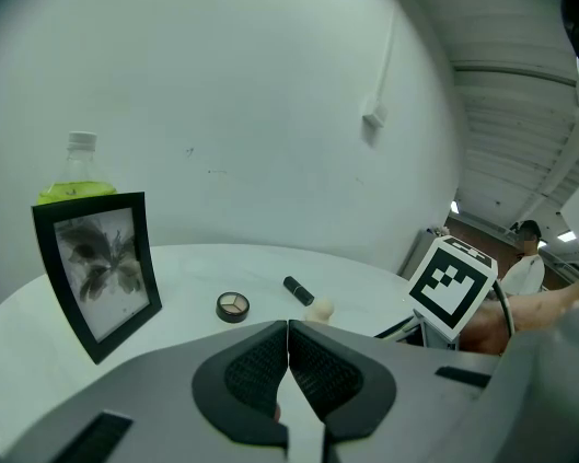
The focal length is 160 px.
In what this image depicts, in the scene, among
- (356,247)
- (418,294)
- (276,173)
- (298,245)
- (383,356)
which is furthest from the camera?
(356,247)

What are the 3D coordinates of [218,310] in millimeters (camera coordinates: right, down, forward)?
(-103, 113, 212)

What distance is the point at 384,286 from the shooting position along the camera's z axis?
21.13 inches

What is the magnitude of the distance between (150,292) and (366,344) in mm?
239

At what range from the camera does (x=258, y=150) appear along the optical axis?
1.383 feet

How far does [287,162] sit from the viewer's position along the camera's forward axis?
47.3cm

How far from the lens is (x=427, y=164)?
2.953ft

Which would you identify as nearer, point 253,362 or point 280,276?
point 253,362

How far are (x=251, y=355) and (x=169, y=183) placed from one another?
428mm

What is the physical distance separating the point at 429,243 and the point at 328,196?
111.9cm

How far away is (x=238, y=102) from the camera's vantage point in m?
0.348

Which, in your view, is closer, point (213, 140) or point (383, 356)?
point (383, 356)

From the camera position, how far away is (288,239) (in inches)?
22.60

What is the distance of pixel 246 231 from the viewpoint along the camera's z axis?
19.31 inches

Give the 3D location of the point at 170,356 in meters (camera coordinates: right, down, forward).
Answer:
(-0.053, 0.055, 0.052)

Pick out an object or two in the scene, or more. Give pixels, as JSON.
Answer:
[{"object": "green bottle", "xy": [76, 176]}]

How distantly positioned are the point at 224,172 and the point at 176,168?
12.0cm

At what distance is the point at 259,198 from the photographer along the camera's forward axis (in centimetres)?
47.4
